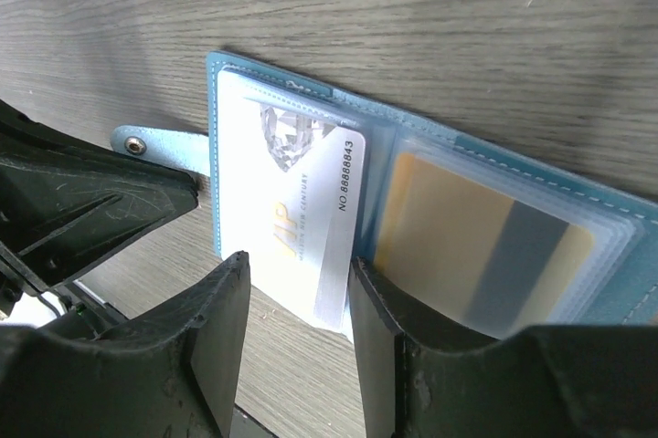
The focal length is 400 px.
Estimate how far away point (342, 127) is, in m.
0.12
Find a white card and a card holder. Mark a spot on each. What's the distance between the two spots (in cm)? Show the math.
White card: pixel (289, 155), depth ≈ 14.3 cm
Card holder: pixel (518, 245), depth ≈ 10.7 cm
Gap in the image plane ≈ 7.1 cm
Depth gap = 14.3 - 10.7 = 3.6 cm
Distance = sqrt(gap in the image plane^2 + depth gap^2) = sqrt(7.1^2 + 3.6^2) = 8.0 cm
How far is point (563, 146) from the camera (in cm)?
9.6
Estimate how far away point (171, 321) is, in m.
0.08
